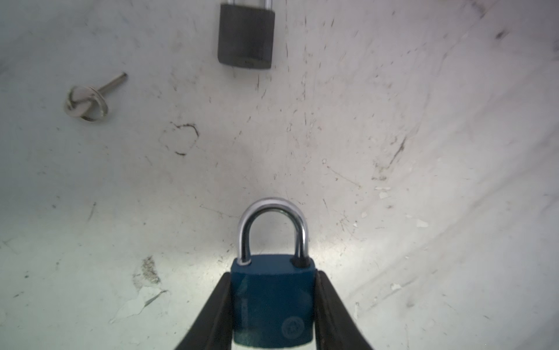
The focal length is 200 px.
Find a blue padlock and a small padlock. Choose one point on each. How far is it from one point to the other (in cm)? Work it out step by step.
Blue padlock: at (272, 280), depth ~ 8.1 cm
Small padlock: at (245, 41), depth ~ 11.3 cm
Gap in the image plane ~ 11.3 cm
Depth gap = 11.3 - 8.1 = 3.2 cm
Distance = sqrt(gap in the image plane**2 + depth gap**2) = sqrt(11.3**2 + 3.2**2) = 11.7 cm
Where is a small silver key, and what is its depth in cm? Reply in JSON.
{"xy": [82, 96], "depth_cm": 11.8}
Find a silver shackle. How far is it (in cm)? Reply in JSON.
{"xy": [268, 204], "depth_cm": 8.5}
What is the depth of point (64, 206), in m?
0.12
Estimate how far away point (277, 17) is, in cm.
12.4
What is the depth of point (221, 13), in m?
0.11
